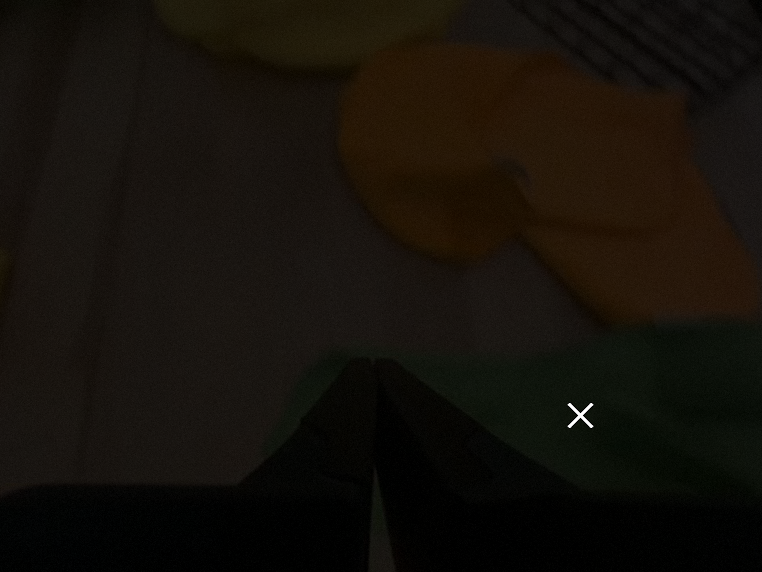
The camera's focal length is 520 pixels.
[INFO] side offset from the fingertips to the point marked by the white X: Right: 4.1 in.
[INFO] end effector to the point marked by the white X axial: 4.1 in.
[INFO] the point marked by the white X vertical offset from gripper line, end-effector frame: Down: 3.2 in.
